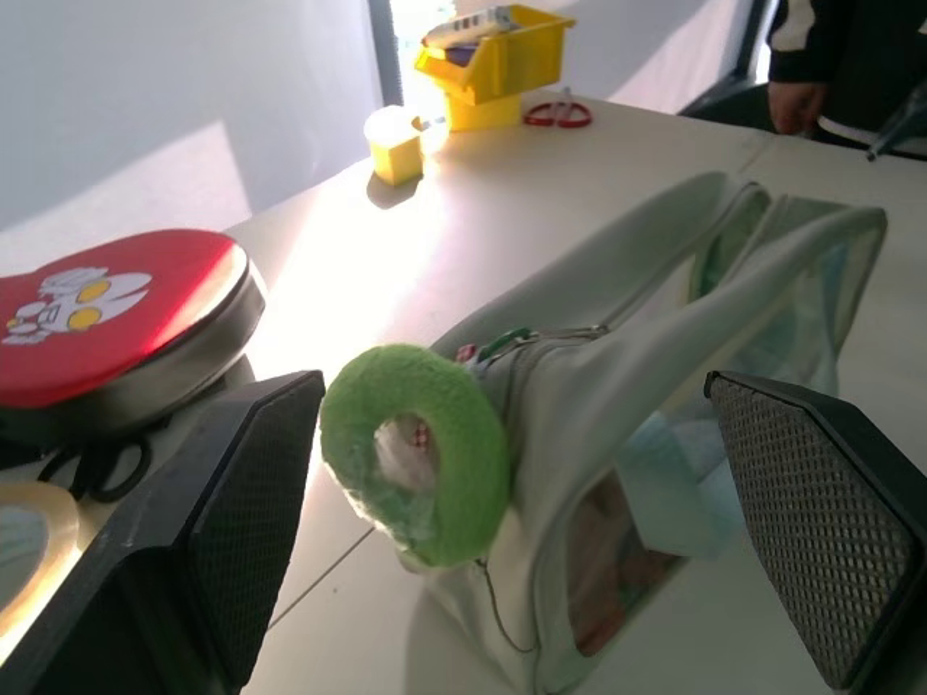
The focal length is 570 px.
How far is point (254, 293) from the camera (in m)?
0.394
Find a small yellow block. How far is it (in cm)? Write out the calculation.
Position in the image: (394, 131)
Edges: (372, 146), (421, 143)
Span in the image = √((421 - 372)² + (146 - 143)²) = 49 px
Actual span ≈ 5.4 cm
Depth = focal length · actual span / span in the image = 570 · 5.4 / 49 = 62.8 cm
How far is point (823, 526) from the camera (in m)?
0.071
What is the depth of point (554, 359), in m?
0.185
